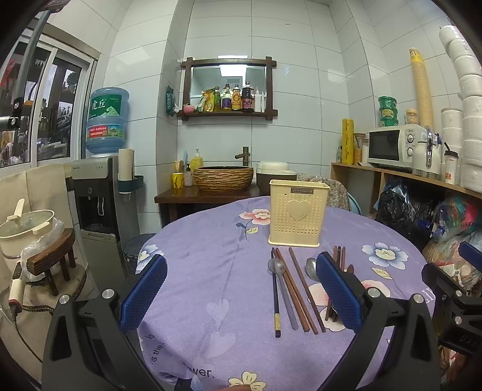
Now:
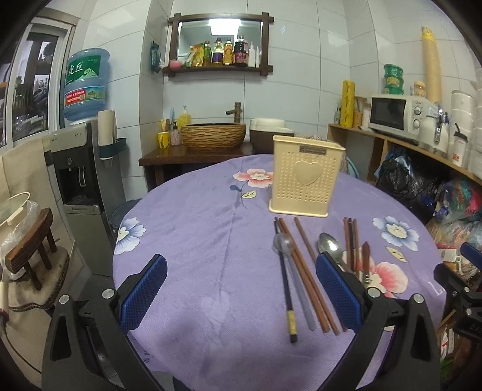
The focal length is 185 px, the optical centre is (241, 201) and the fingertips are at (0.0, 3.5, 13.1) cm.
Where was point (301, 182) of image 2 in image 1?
[293, 217]
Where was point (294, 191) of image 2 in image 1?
[288, 225]
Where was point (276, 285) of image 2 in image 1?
[267, 296]
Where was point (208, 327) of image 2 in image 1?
[210, 322]
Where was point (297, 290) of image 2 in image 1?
[284, 300]
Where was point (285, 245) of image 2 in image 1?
[278, 268]
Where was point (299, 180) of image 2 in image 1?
[292, 216]
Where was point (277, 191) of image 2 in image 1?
[274, 226]
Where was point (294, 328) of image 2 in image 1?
[278, 326]
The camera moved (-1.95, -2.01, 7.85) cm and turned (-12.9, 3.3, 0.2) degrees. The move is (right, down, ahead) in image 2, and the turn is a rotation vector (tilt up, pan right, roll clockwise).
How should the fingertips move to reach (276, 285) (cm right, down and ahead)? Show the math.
In image 1: (267, 296)
Lens distortion: too large to triangulate
Depth ≈ 22.2 cm
Right of the camera ≈ 4.6 cm
Down from the camera ≈ 11.0 cm
Offset = (right, down, depth) - fingertips = (4.6, 11.0, 22.2) - (0.0, 3.5, 13.1) = (4.6, 7.5, 9.1) cm
Between the fingers? no
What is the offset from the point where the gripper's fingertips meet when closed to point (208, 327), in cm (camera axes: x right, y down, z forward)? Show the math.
In image 1: (210, 322)
Lens distortion: noticeable, but triangulation still works here
With the camera's turn undone = (210, 322) rotated by (12.9, -3.3, -0.2) degrees = (203, 270)
Parallax in y = 270 - 327 = -57 px
Pixels from centre = 270 - 201 = 69 px
Depth = (focal length · move down - pixels from centre · move ahead) / parallax = (185 · (-2.01) - 69 · 7.85) / (-57) = (-371.85 - 541.65) / (-57) = -913.5 / (-57) = 16.0 cm
Right of the camera ≈ -3.5 cm
Down from the camera ≈ 13.2 cm
Offset = (right, down, depth) - fingertips = (-3.5, 13.2, 16.0) - (0.0, 3.5, 13.1) = (-3.5, 9.7, 2.9) cm
Between the fingers? no
